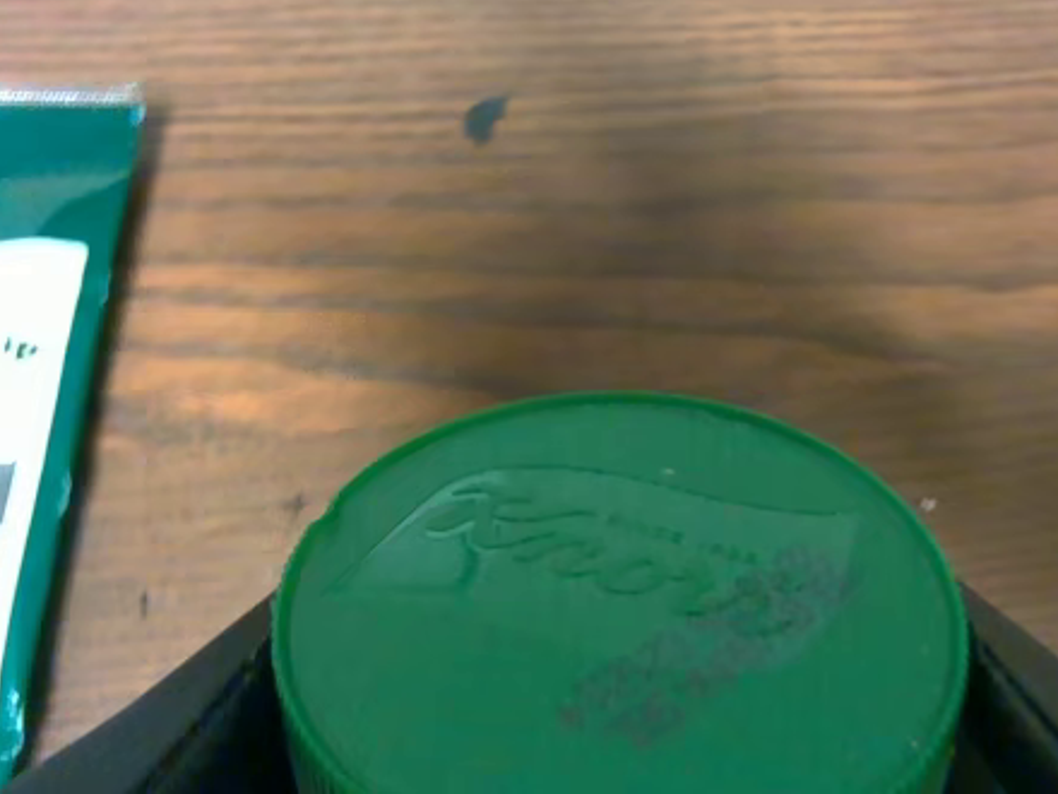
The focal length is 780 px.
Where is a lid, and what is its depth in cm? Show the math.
Location: (621, 600)
Edges: (280, 594), (958, 594)
Span in pixels = 958 - 280 = 678 px
Real span ≈ 6.3 cm
Depth = focal length × real span / span in pixels = 780 × 6.3 / 678 = 7.2 cm
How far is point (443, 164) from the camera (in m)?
0.209
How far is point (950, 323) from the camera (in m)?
0.202
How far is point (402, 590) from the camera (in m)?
0.073
